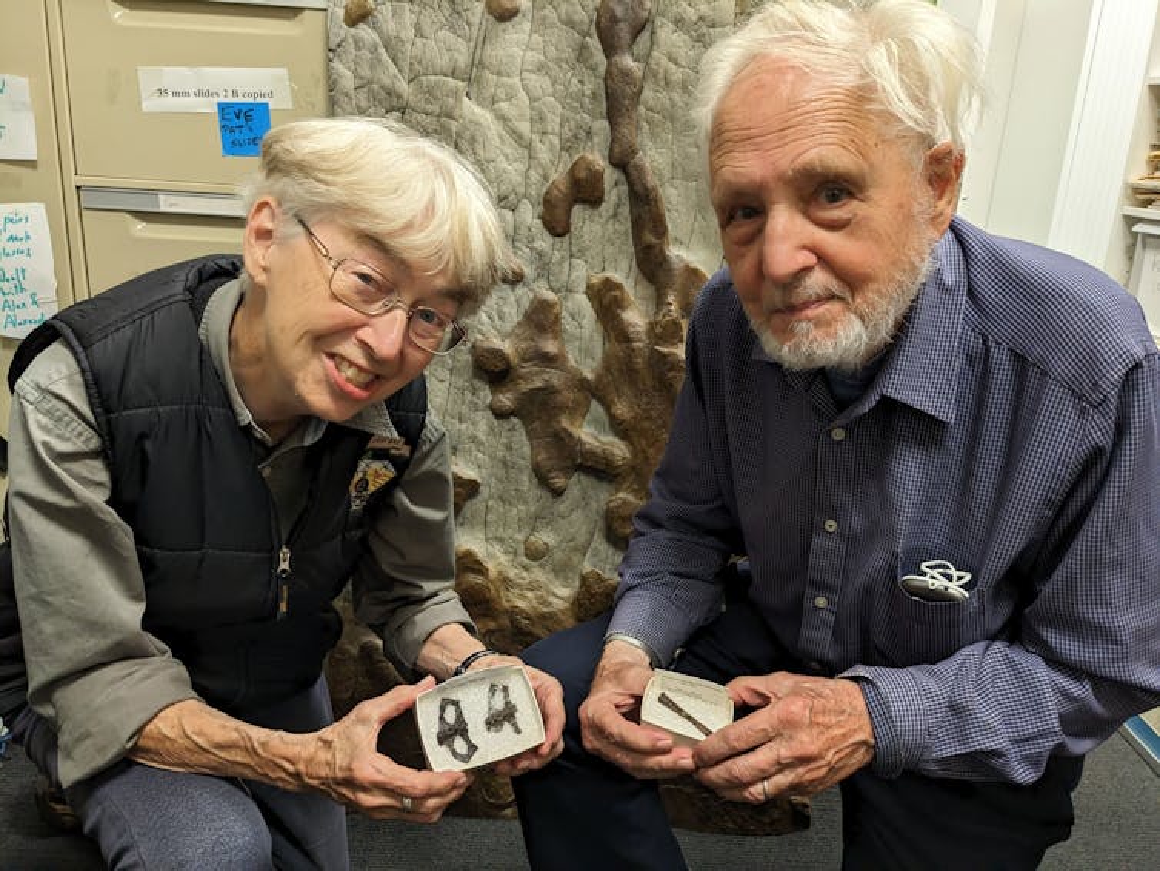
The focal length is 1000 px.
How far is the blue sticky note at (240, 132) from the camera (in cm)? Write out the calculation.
Opposite edges: (244, 101), (244, 157)
Real size: about 12.1 cm
Size in the image = 157 - 101 = 56 px
Depth = focal length * real size / size in the image = 1000 * 12.1 / 56 = 216.1 cm
